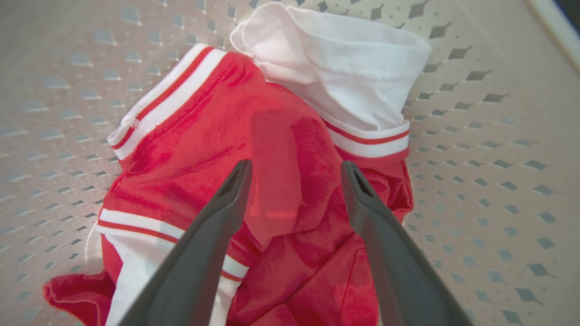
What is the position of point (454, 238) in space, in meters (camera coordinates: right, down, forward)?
(0.110, 0.057, 0.146)

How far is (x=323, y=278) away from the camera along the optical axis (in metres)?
0.15

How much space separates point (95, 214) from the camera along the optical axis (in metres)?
0.14

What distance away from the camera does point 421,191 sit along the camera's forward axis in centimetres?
16.3

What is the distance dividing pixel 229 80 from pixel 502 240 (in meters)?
0.18

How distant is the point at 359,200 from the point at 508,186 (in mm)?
91

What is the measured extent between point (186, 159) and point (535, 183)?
0.18 meters

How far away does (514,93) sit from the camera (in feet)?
0.28

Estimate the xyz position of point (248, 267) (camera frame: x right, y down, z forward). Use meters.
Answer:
(-0.029, 0.080, 0.154)

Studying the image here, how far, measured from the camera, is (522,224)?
10.7 centimetres

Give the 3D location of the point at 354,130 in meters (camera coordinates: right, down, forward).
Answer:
(0.038, -0.014, 0.130)

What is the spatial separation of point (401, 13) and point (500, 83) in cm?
5.0

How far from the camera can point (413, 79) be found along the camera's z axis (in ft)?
0.39

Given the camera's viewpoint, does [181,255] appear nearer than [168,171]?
Yes

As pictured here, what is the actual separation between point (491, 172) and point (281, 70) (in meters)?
0.13

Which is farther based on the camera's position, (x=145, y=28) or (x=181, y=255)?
(x=145, y=28)

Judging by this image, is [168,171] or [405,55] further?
[168,171]

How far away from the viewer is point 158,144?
13.0 centimetres

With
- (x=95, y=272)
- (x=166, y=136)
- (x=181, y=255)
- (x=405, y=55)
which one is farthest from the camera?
(x=95, y=272)

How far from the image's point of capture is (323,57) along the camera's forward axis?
11.7 centimetres

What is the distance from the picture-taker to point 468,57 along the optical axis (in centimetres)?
9.1

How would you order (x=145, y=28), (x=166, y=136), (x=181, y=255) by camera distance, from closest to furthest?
(x=181, y=255) → (x=145, y=28) → (x=166, y=136)

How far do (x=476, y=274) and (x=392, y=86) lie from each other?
125mm
